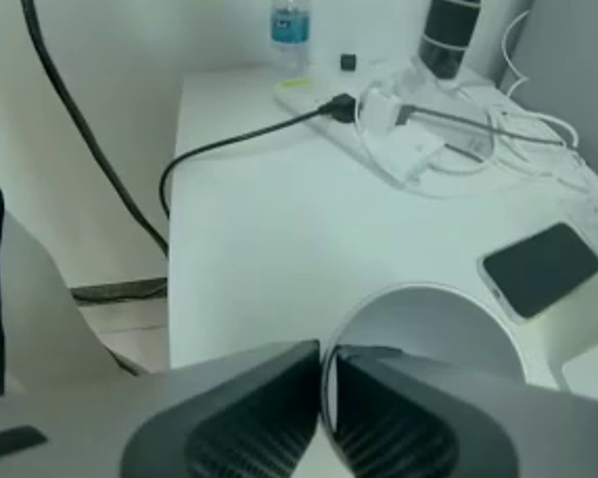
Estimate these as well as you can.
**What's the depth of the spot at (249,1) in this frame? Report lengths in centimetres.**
Close to 42.6 cm.

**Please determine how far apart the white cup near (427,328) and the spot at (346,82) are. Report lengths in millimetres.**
It comes to 470 mm.

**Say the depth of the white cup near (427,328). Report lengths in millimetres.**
The camera is 135 mm from the white cup near (427,328).

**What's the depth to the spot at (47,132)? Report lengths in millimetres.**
About 529 mm.

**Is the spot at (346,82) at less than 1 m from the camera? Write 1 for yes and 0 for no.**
1

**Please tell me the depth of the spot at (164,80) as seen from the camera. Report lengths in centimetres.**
Its depth is about 50.5 cm.

